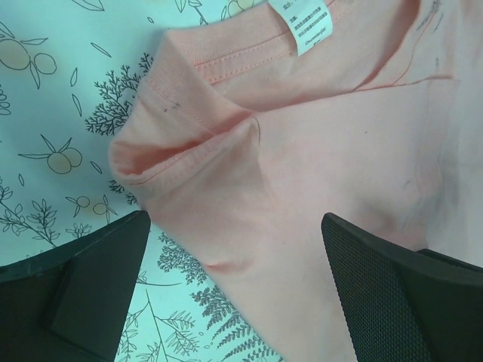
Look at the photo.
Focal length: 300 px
What is the remaining forward travel for the fingers to reach the dusty pink t-shirt seen at (249, 139)? No need to be exact. Say it as you would aloud. Two inches
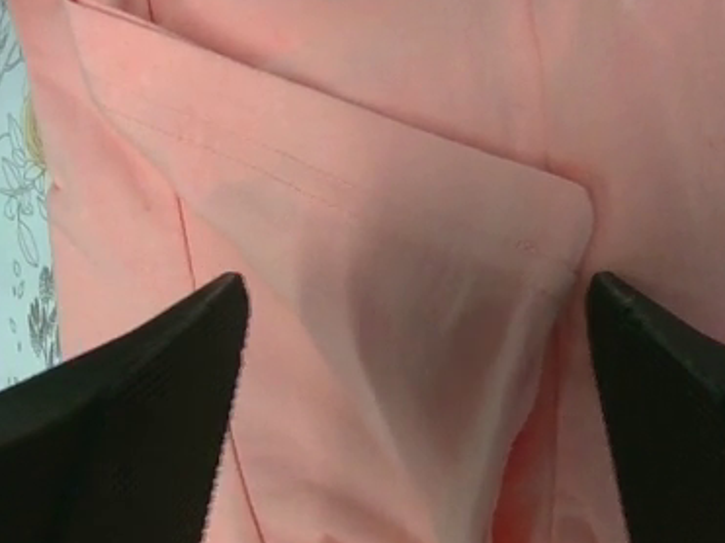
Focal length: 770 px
What is the remaining forward travel for the fingers to reach the pink cloth seen at (411, 94)? No need to be exact. Say it as you would aloud. Two inches
